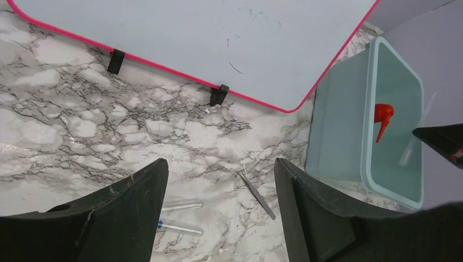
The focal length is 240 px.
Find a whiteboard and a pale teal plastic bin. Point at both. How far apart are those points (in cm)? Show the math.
Whiteboard: pixel (259, 46), depth ≈ 34.1 cm
Pale teal plastic bin: pixel (372, 79), depth ≈ 40.4 cm
Gap across the image ≈ 20.3 cm
Depth gap = 40.4 - 34.1 = 6.3 cm
Straight-line distance = √(gap across the image² + depth gap²) = √(20.3² + 6.3²) = 21.3 cm
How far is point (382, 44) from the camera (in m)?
0.44
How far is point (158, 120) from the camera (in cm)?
34.0
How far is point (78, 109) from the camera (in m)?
0.29
